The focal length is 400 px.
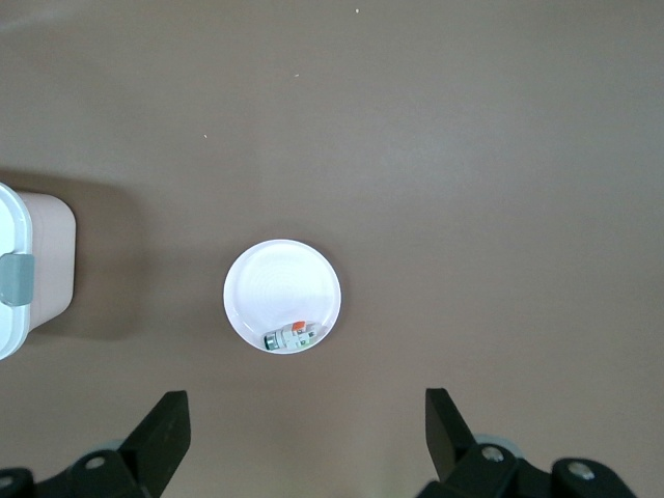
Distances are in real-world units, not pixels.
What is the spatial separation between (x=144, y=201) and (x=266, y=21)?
33.2 cm

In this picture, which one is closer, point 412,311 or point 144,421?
point 144,421

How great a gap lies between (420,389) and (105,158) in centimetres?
62.7

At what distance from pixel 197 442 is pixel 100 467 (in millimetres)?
664

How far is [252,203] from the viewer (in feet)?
2.061

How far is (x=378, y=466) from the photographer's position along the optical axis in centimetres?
68.2

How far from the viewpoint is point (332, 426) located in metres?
0.674

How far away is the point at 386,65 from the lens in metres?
0.598

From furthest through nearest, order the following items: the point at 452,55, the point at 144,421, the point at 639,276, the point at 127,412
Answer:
the point at 127,412 → the point at 639,276 → the point at 452,55 → the point at 144,421

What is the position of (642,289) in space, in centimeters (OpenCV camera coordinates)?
(49.4, 6.3, 63.6)

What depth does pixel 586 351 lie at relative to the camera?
65.0cm

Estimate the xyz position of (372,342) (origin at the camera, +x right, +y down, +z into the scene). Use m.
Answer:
(0.063, 0.150, 0.654)

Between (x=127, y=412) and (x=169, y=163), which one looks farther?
(x=127, y=412)

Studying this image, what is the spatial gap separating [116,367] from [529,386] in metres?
0.688

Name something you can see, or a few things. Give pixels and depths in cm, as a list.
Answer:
- pink plate (275, 281): 63.9 cm

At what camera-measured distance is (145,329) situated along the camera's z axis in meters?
0.657

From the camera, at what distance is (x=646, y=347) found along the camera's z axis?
0.648 metres

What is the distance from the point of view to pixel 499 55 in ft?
1.948
